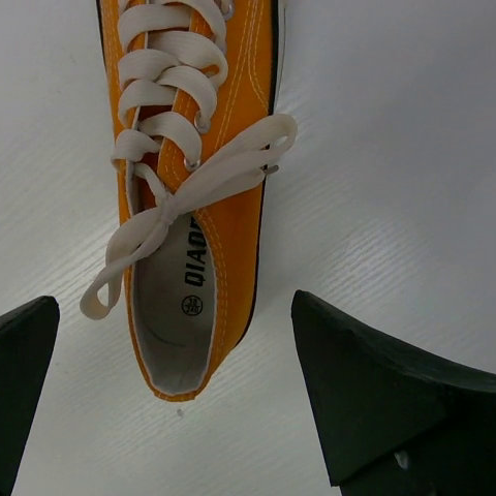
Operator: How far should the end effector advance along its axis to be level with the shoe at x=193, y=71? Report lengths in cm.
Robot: approx. 6.9 centimetres
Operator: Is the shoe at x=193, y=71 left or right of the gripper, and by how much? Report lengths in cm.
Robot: right: 0.8 centimetres
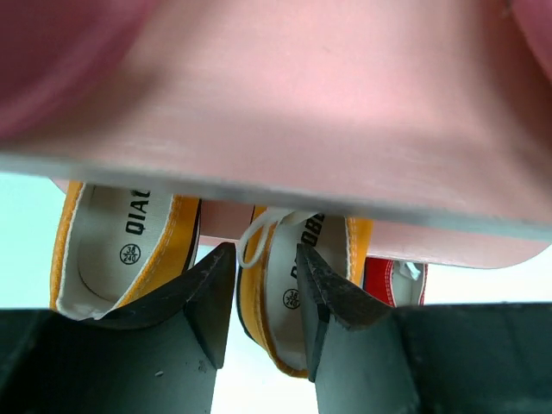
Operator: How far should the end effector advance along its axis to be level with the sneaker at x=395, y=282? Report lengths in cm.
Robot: approx. 7.5 centimetres
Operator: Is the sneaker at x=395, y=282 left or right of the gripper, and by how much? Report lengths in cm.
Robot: right: 12.3 centimetres
